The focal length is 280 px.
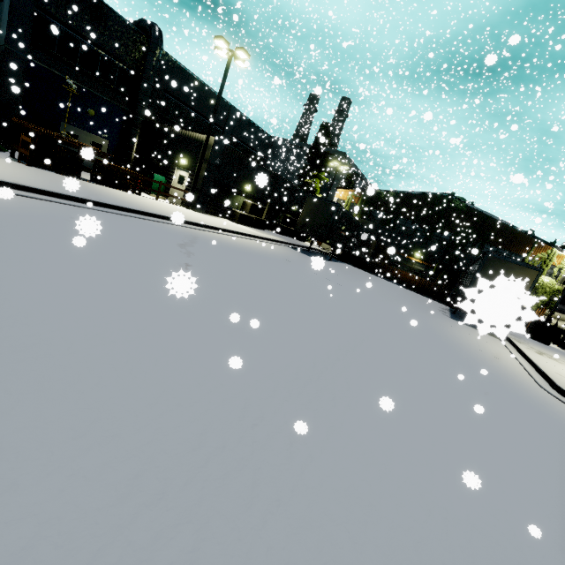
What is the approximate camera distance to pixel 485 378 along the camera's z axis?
7668 mm

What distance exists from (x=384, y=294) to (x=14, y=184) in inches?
638

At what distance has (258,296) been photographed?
729 cm

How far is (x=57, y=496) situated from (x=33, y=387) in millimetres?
1110

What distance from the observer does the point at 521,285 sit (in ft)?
2.50

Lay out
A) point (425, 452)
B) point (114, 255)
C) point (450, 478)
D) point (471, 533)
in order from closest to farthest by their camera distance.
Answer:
1. point (471, 533)
2. point (450, 478)
3. point (425, 452)
4. point (114, 255)

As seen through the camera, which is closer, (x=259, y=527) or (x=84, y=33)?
(x=259, y=527)

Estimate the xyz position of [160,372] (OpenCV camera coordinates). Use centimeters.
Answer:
(-140, 104, 324)

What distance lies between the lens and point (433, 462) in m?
3.46

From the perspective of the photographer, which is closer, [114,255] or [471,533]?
[471,533]

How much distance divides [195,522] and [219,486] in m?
0.31

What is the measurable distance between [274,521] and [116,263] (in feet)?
18.2

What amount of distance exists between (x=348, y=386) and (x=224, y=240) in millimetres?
10840

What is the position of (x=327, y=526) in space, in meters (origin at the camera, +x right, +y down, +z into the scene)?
(0.36, 1.93, 2.24)

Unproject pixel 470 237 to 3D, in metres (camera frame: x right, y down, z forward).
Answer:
(19.21, -4.54, 28.80)

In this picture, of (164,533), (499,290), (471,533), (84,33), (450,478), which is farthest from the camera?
(84,33)

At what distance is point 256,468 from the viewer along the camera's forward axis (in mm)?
2504

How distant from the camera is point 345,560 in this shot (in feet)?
6.71

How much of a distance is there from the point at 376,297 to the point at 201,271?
31.5 ft

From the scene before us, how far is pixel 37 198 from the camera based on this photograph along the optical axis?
8.55 meters

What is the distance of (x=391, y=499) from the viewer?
2.71 metres

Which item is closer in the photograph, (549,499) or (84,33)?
(549,499)

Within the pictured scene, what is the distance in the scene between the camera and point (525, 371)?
10312 millimetres
